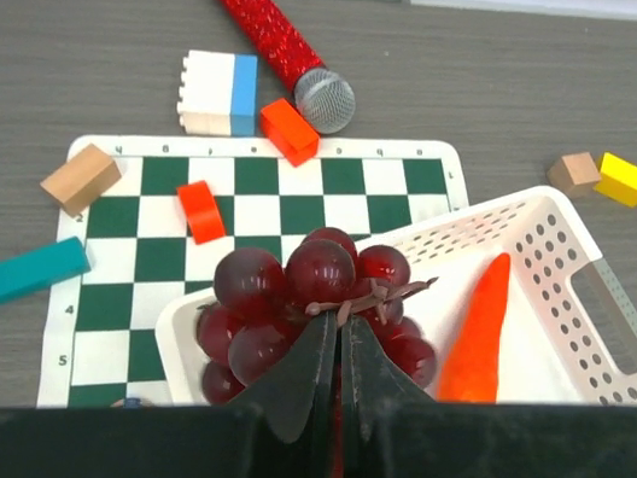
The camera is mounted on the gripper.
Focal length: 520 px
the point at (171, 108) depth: 466 mm
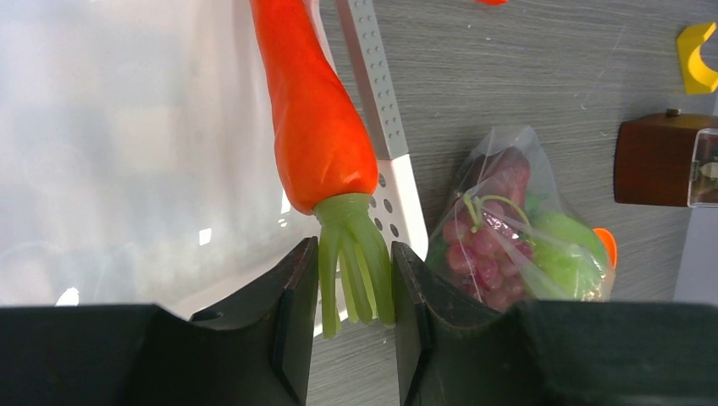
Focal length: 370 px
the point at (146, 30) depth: 187 mm
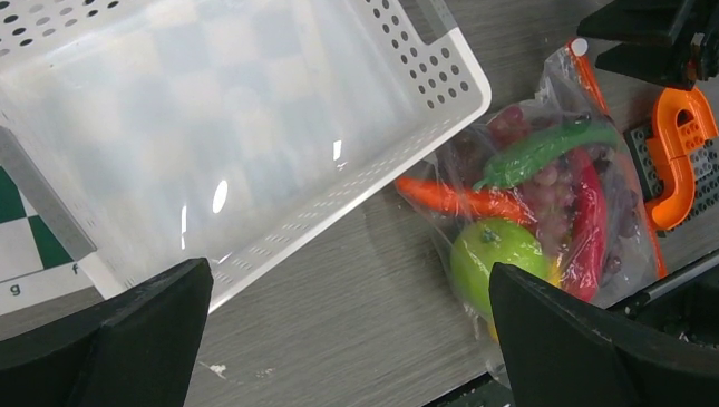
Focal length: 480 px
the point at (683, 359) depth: 71 mm
